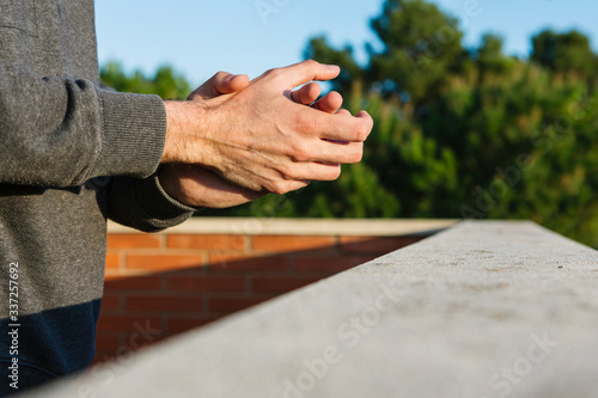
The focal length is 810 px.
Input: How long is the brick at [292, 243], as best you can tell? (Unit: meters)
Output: 0.20
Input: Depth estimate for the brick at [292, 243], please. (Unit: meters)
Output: 2.03
